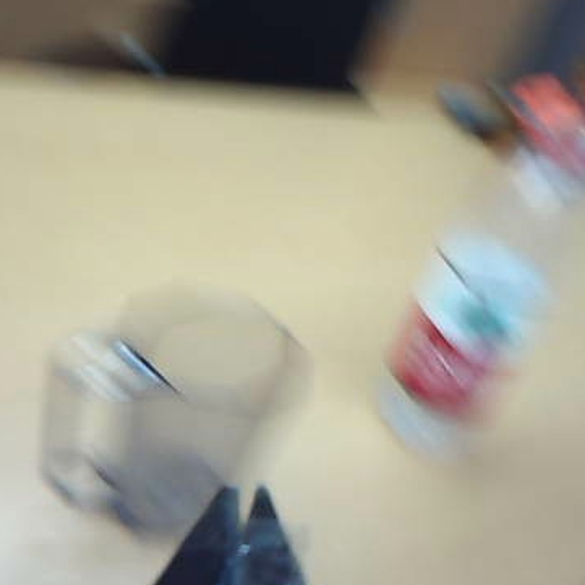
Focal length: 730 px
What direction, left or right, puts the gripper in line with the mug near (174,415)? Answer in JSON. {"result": "left"}
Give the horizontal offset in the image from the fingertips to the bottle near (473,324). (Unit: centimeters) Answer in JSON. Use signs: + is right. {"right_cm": 10.1}
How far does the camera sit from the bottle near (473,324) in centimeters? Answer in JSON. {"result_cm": 43.8}
